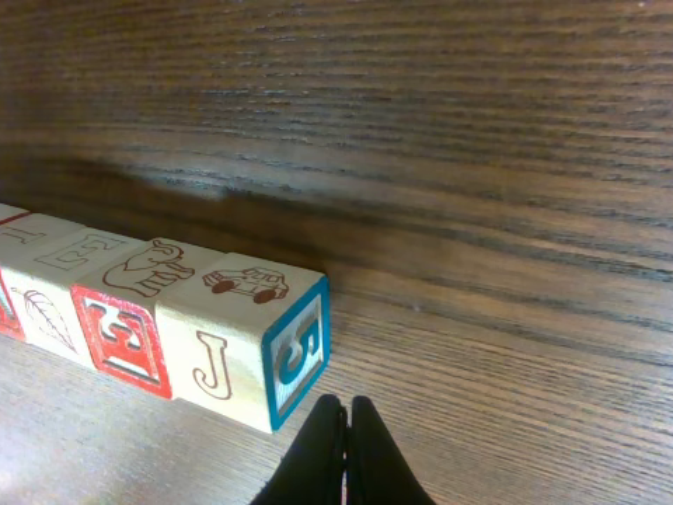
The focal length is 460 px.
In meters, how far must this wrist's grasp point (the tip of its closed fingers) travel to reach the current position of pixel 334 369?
0.037

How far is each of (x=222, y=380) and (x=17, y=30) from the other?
4.67 inches

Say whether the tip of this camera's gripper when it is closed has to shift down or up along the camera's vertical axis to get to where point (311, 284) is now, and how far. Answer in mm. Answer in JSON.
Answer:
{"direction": "up", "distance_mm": 27}

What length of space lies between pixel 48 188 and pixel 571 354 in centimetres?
16.9

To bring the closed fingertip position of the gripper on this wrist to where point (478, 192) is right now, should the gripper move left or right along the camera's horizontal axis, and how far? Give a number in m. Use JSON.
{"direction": "right", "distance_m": 0.028}

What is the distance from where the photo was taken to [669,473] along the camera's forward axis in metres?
0.098

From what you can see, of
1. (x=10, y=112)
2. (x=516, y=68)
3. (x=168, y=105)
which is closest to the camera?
(x=516, y=68)

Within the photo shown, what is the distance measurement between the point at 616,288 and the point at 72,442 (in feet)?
0.902

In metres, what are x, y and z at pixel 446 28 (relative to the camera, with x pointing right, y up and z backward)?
(0.020, 0.040, -0.081)

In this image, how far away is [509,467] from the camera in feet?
0.388

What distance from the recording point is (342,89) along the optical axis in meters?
0.095

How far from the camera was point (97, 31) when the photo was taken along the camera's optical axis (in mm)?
118

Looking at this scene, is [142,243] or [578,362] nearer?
[578,362]

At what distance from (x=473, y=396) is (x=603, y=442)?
0.030m

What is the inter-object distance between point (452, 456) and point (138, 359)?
8.9 centimetres

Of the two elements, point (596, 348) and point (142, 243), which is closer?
point (596, 348)

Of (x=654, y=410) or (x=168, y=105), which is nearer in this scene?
(x=654, y=410)

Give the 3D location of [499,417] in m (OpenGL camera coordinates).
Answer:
(0.041, -0.041, -0.113)

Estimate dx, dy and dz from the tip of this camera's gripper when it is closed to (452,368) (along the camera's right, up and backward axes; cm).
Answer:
(2.8, 0.6, -1.8)

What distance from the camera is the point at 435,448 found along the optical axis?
127 mm

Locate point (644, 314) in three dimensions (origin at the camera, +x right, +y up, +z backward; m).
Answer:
(0.060, -0.012, -0.087)

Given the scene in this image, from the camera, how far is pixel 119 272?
0.120 meters

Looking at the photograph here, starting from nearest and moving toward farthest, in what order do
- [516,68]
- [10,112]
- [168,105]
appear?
[516,68], [168,105], [10,112]

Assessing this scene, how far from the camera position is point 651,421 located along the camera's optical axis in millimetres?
95

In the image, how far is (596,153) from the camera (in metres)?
0.079

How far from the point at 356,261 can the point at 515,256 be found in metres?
0.037

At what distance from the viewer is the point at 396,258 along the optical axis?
4.20 inches
